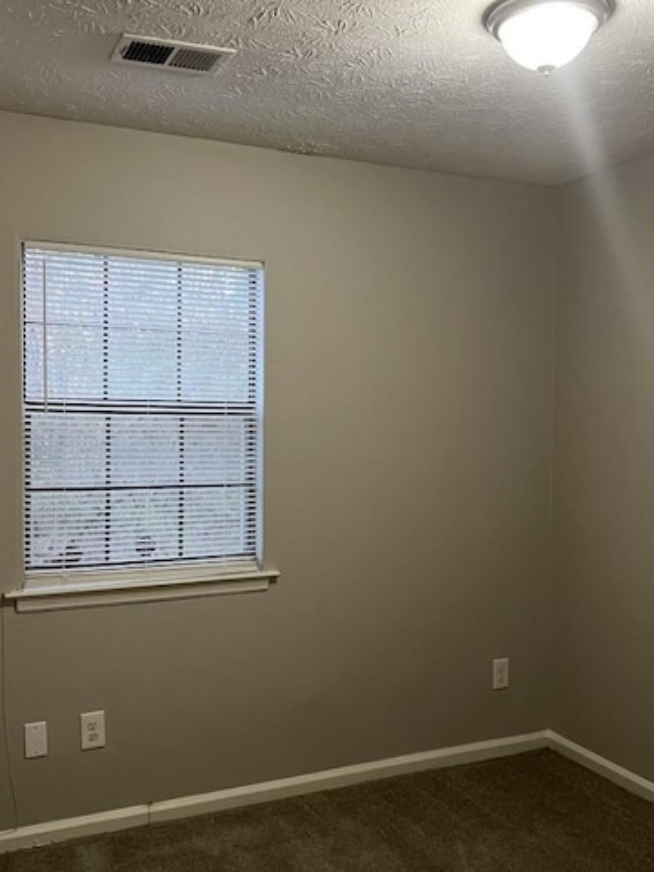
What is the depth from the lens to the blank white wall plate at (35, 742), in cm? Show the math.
Opposite edges: (35, 721), (36, 758)
Physical span across the line of sight: about 12.7 cm
Span in pixels = sqrt((36 - 35)^2 + (758 - 721)^2) = 37 px
Focal length: about 850 px
Distance = focal length * physical span / span in pixels = 850 * 12.7 / 37 = 291.8 cm
